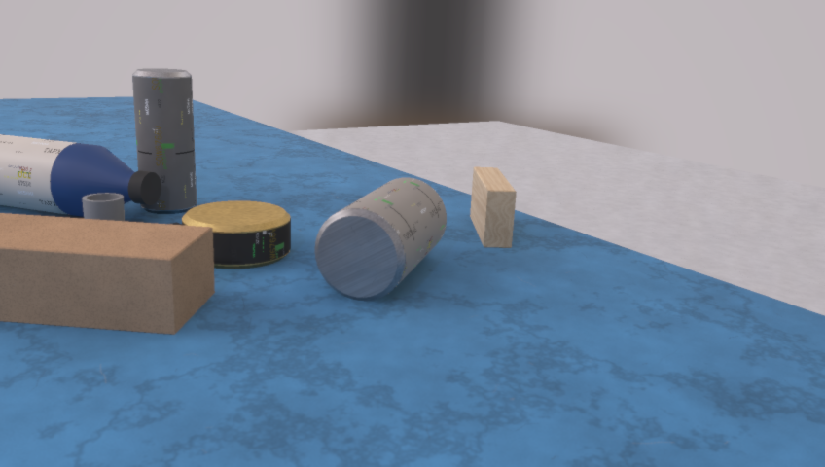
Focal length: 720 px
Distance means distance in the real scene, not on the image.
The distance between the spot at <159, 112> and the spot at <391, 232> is 31 centimeters.
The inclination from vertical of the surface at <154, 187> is 0°.
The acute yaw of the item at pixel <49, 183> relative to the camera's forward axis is 73°.
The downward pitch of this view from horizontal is 16°.
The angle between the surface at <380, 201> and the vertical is 82°.
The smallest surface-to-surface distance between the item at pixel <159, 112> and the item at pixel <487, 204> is 27 centimeters.
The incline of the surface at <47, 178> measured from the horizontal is 79°.
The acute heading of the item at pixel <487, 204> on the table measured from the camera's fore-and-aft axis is 3°.
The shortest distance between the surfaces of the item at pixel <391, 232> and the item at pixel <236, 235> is 5 centimeters.
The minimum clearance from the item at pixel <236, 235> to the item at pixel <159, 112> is 10 centimeters.
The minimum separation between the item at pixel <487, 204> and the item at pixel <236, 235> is 17 centimeters.
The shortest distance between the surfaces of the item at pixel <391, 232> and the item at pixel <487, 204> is 5 centimeters.
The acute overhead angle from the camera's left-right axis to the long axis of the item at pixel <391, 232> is 73°.
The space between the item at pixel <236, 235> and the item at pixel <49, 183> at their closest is 7 centimeters.
